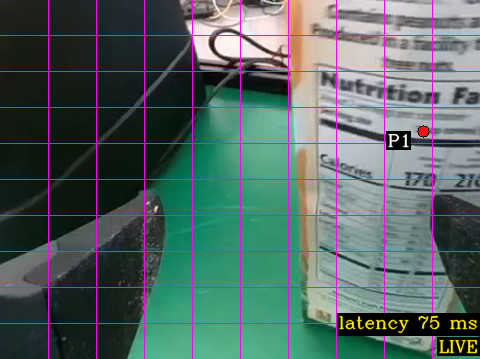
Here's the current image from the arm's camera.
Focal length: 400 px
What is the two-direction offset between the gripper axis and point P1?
0.028 meters right, 0.025 meters up

